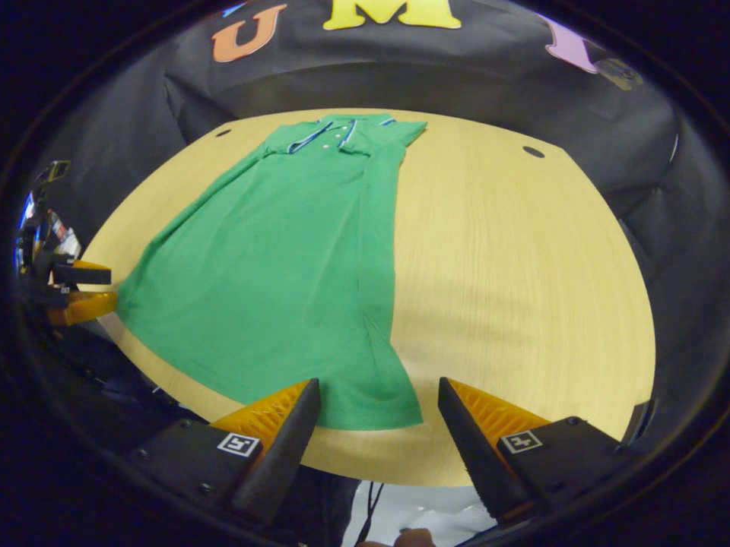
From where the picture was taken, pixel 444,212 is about 10.2 in away.
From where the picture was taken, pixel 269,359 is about 6.5 in away.
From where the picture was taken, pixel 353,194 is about 10.9 in away.
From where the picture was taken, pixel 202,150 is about 18.3 in away.
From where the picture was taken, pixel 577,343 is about 6.2 in away.
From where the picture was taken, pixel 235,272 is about 8.4 in away.
